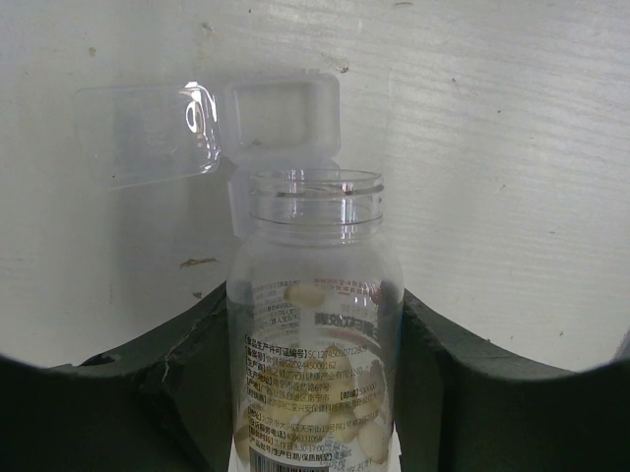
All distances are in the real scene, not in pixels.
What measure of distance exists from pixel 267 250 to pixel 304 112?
0.234ft

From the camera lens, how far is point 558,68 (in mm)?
151

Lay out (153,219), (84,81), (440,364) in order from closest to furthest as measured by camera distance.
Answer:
(440,364)
(84,81)
(153,219)

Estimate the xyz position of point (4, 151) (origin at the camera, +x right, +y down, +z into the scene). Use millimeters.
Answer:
(-114, -32, 139)

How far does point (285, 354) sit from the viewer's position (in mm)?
93

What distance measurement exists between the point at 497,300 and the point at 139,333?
0.174 meters

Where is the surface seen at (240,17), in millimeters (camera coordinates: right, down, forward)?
(-26, -77, 131)

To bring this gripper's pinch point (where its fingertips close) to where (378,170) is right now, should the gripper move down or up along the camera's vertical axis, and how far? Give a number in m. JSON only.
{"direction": "up", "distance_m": 0.047}

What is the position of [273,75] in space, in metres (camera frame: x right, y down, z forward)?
(-0.015, -0.060, 0.140)

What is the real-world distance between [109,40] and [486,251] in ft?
0.574

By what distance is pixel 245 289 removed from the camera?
0.101 meters

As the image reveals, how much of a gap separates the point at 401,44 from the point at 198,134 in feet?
0.270

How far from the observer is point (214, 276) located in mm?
169

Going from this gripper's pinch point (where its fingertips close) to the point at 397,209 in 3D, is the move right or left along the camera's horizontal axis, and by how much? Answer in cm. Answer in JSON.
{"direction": "right", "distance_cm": 3.5}

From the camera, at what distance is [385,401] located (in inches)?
4.10

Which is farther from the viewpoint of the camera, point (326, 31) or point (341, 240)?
point (326, 31)

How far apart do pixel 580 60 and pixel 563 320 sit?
0.128 meters

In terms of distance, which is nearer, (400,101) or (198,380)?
(198,380)

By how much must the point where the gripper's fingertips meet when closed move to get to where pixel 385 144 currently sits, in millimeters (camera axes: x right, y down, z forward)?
(28, -57, 6)

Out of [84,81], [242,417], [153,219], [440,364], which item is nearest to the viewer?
[440,364]

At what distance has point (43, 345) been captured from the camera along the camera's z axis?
0.173 m

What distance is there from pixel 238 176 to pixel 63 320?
102 millimetres

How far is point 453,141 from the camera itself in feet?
0.518

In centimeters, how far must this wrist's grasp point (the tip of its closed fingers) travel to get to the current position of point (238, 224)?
4.2

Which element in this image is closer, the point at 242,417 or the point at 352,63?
the point at 242,417

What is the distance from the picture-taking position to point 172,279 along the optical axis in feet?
0.550

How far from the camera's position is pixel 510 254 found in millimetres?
183
